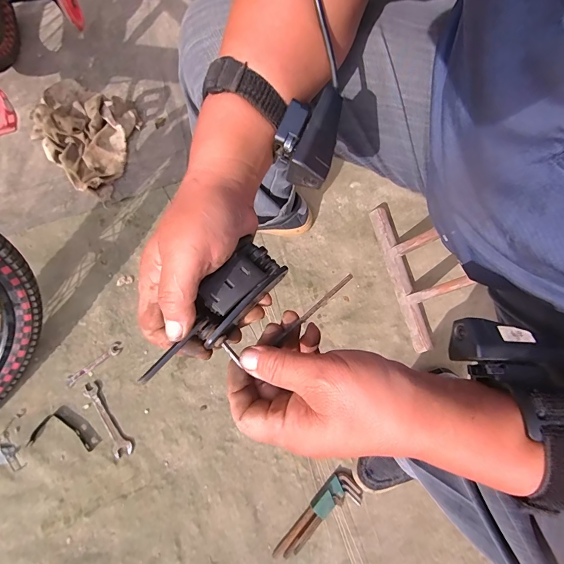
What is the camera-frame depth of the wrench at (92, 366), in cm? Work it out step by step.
Opposite edges: (67, 385), (122, 344)
True size across the line of sight ≈ 13.6 cm
Size in the image = √((122 - 67)² + (385 - 344)²) = 69 px
Focal length ≈ 340 px
Distance from the camera = focal length × true size / size in the image = 340 × 13.6 / 69 = 67.0 cm
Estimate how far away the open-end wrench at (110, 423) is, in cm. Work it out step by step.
Opposite edges: (92, 381), (128, 455)
True size across the line of sight ≈ 15.3 cm
Size in the image = √((128 - 92)² + (455 - 381)²) = 82 px
Distance from the camera = focal length × true size / size in the image = 340 × 15.3 / 82 = 63.4 cm
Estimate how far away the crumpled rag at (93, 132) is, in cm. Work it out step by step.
Opposite edges: (29, 115), (128, 155)
True size across the line of sight ≈ 25.7 cm
Size in the image = √((128 - 29)² + (155 - 115)²) = 107 px
Distance from the camera = focal length × true size / size in the image = 340 × 25.7 / 107 = 81.7 cm
